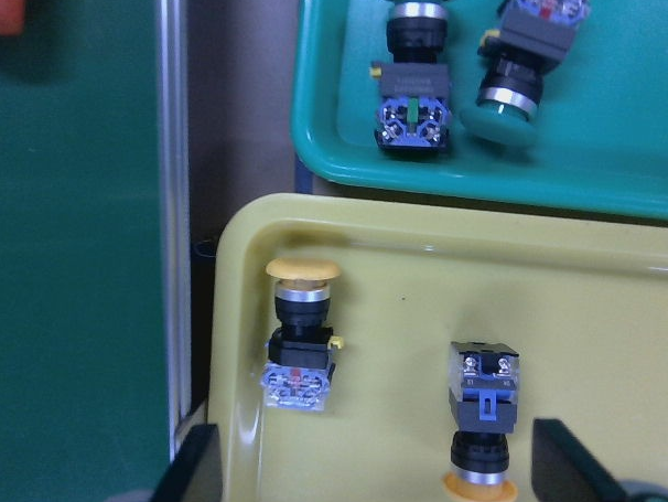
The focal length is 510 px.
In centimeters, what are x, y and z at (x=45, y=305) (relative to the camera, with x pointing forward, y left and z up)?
(23.1, 13.0, -2.4)

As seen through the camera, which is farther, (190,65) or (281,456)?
(281,456)

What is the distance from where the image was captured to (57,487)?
243 mm

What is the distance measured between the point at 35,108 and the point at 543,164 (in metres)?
0.24

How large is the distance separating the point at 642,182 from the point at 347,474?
0.23 m

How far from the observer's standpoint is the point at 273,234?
0.27 m

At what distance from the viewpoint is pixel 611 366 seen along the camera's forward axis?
0.28 metres

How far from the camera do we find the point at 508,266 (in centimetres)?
27.6

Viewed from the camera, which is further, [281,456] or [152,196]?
[281,456]

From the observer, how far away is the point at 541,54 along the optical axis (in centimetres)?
23.5

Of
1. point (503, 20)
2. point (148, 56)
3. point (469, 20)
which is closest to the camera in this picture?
point (148, 56)

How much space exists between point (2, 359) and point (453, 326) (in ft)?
0.74

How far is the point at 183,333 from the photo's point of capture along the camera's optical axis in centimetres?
24.5

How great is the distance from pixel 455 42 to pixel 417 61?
3.7cm

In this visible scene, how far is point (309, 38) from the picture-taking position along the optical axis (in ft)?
0.82

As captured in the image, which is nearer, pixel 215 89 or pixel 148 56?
pixel 148 56

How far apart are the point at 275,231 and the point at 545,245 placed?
135 mm

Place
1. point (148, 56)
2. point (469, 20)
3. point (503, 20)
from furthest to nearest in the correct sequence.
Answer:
point (469, 20)
point (503, 20)
point (148, 56)

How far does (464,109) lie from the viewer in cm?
24.6

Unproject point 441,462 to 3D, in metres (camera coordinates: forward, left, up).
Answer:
(0.295, -0.062, -0.122)

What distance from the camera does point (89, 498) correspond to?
0.793ft

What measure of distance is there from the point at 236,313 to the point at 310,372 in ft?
0.16

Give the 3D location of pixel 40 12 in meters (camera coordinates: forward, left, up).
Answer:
(0.215, 0.125, 0.101)
